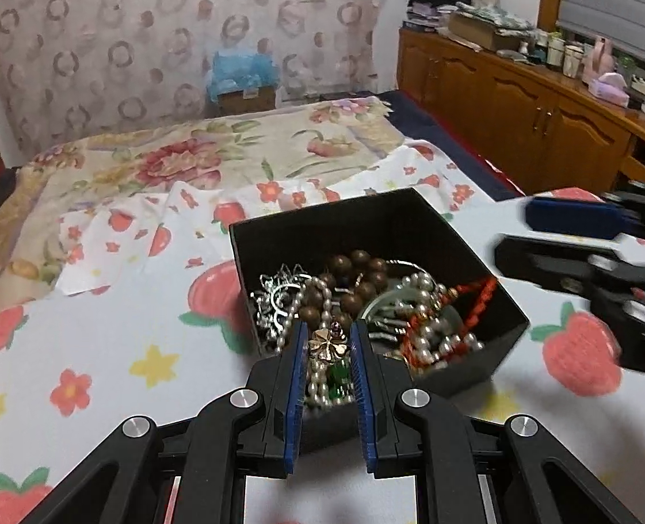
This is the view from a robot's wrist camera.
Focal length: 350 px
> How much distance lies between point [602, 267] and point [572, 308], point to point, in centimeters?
Just about 17.2 centimeters.
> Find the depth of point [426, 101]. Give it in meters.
Close to 1.874 meters.
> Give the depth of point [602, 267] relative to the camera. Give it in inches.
3.7 inches, roughly.
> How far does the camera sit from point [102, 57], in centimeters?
I'd estimate 134.5 centimeters.
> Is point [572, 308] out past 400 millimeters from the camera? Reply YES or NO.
NO
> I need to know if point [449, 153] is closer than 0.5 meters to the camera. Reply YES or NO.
NO
